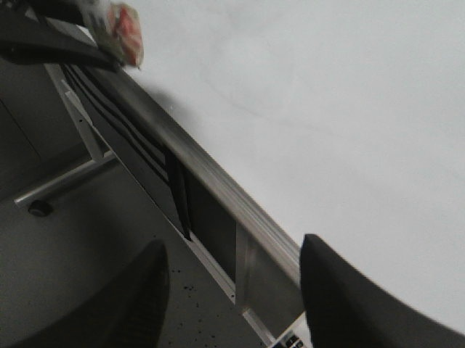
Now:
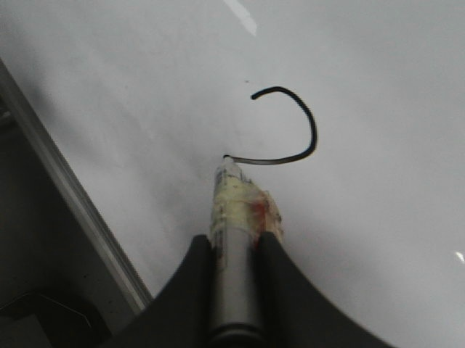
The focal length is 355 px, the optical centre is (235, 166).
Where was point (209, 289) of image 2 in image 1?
on the gripper
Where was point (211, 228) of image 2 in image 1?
moved
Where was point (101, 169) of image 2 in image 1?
[170, 59]
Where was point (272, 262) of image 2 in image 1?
on the gripper
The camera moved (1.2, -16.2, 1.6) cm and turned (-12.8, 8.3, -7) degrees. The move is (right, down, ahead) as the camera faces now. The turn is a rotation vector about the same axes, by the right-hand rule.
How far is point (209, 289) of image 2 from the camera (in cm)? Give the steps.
Same point in image 1: it moves with the camera, so can't triangulate
Depth by eye: about 8.8 cm
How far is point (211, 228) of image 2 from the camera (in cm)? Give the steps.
Same point in image 1: it moved, so can't triangulate
Depth by eye: about 11.0 cm
